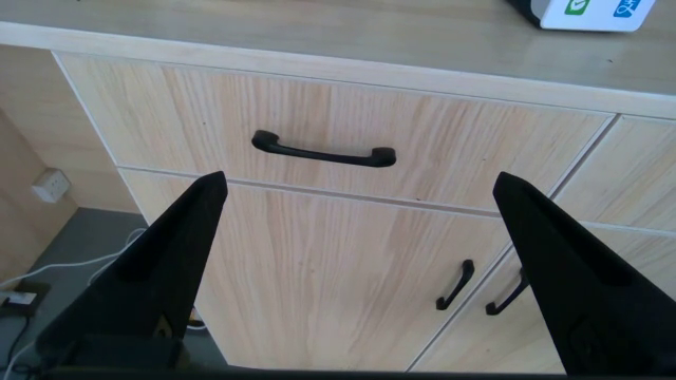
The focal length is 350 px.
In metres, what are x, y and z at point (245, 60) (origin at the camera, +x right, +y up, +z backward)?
(-0.068, 0.097, -0.246)

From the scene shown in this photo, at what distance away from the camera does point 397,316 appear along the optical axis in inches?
21.71

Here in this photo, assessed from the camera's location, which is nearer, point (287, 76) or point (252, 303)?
point (287, 76)

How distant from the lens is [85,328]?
0.067m

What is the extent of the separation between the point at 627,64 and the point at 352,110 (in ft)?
0.674

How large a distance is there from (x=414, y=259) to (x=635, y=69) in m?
0.267

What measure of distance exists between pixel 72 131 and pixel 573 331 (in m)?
1.275

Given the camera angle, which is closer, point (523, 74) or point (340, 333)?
point (523, 74)

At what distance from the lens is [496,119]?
0.265m

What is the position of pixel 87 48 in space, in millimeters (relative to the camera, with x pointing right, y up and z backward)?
(-187, 110, -253)

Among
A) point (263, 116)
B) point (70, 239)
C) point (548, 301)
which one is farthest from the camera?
point (70, 239)

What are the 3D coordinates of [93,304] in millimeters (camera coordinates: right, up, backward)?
(-51, -22, -71)

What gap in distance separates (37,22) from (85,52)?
0.034 m

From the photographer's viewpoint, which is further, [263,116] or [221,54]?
[263,116]

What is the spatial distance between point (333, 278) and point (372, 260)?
7.4cm

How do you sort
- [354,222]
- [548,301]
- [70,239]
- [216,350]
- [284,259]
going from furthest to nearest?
[70,239] > [216,350] > [284,259] > [354,222] > [548,301]

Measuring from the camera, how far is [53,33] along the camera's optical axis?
9.76 inches

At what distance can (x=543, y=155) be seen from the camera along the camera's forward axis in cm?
28.5

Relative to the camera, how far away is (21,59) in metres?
0.856

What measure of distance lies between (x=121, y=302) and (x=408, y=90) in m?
0.225

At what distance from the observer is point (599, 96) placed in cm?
24.3

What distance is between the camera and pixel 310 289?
0.512 m

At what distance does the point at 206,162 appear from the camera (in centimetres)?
33.1
